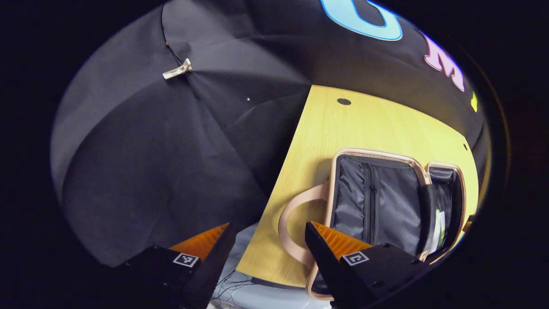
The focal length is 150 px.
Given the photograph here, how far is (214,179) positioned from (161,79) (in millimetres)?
399

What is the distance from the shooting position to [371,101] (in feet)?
1.58

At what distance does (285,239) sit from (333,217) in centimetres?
8.1

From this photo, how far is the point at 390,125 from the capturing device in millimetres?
394

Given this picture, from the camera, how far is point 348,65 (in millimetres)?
399

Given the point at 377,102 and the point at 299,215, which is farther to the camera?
the point at 377,102

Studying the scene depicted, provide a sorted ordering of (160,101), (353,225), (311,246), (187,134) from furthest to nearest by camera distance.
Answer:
(187,134) > (160,101) > (353,225) > (311,246)

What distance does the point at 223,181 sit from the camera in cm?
51.0

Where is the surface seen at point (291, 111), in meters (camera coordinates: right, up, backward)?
(0.079, 0.223, -0.642)

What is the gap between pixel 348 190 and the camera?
0.686 ft

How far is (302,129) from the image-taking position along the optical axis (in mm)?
412

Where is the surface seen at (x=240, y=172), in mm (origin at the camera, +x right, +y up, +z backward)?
(-138, -82, -573)

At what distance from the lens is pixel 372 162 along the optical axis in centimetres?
23.7

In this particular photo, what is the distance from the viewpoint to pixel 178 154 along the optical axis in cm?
35.1

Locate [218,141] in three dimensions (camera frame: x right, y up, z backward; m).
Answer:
(-0.188, 0.049, -0.468)

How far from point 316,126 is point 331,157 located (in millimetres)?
128

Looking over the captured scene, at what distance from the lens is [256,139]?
1.981 feet

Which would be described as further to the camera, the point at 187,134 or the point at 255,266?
the point at 187,134

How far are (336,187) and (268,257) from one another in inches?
6.98

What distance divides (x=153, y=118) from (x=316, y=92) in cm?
58.6

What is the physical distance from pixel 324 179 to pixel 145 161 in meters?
0.43

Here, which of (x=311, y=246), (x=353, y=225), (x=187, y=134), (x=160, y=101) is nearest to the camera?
(x=311, y=246)

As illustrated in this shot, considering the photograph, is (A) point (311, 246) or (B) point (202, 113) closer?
(A) point (311, 246)
